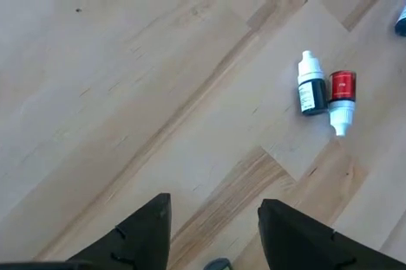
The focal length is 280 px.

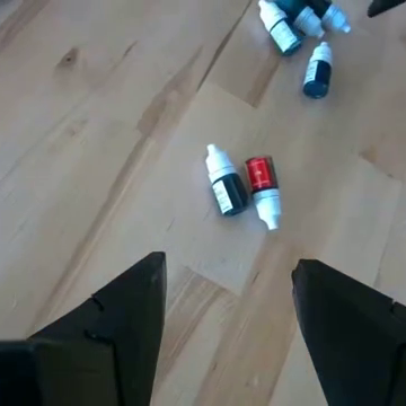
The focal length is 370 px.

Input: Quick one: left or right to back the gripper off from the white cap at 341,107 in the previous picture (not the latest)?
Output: Left
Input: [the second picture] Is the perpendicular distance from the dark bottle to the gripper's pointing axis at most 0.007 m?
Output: No
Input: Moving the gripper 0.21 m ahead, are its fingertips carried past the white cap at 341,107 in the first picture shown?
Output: Yes
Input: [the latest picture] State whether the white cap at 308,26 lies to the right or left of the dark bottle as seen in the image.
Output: Right
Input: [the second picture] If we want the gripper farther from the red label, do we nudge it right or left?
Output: Left
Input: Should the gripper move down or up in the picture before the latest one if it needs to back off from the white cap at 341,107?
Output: Down
